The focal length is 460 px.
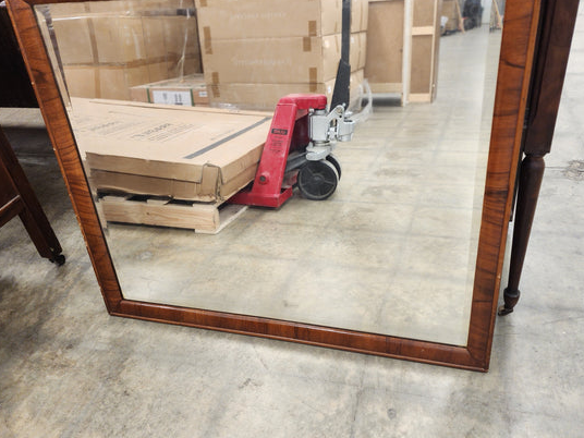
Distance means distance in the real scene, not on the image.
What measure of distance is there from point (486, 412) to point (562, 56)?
0.73m

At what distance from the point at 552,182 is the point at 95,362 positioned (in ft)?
6.15

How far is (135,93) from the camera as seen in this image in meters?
1.14

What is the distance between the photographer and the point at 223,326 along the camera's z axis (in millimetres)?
1248

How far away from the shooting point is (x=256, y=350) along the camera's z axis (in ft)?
3.90

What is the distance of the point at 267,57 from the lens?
1.06m

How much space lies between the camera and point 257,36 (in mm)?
1017

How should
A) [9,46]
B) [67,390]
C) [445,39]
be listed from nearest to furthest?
1. [445,39]
2. [67,390]
3. [9,46]

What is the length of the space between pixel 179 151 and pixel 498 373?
94cm

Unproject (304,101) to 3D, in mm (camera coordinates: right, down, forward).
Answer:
(29, -274, 1081)

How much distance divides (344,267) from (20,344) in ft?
3.02

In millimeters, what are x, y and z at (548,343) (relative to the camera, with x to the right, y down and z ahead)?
(638, 310, 1145)

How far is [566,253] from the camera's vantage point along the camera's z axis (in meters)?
1.50

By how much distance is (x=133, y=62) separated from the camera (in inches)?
44.7

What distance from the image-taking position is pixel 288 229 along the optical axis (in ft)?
4.56

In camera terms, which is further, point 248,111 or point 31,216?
point 31,216

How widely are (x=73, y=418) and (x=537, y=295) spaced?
1243 mm

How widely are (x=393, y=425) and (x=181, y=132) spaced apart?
84 cm

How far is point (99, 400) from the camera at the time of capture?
3.55 feet

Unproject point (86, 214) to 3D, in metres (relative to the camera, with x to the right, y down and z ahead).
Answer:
(-0.52, -0.01, 1.18)

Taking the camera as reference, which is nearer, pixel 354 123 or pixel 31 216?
pixel 354 123

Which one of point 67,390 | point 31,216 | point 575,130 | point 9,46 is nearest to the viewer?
point 67,390

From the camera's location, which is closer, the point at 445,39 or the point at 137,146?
the point at 445,39
